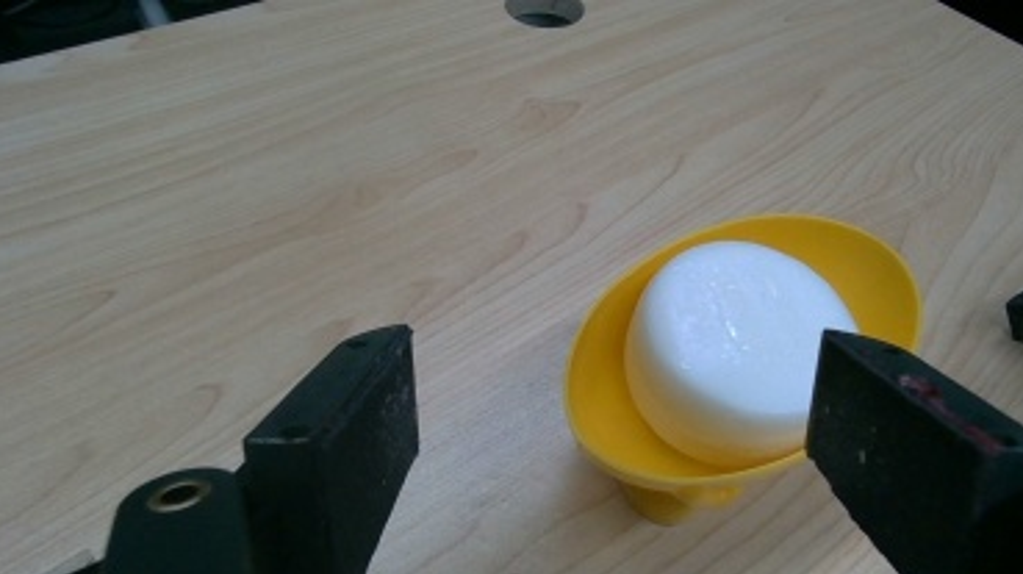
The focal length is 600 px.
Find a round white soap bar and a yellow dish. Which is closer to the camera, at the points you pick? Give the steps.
Round white soap bar: at (736, 311), depth ≈ 16.9 cm
Yellow dish: at (669, 483), depth ≈ 14.9 cm
Depths: 14.9 < 16.9
Closer to the camera: yellow dish
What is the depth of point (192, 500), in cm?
6.5
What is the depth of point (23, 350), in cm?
21.4
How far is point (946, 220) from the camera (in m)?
0.293
